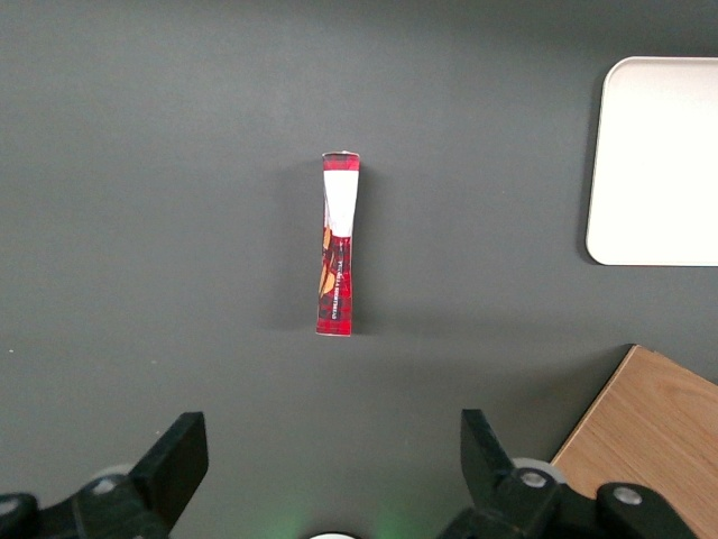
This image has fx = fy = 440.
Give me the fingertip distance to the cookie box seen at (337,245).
approximately 13.3 inches
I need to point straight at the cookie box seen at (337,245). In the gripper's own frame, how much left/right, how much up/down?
0.6 inches left, 1.2 inches up
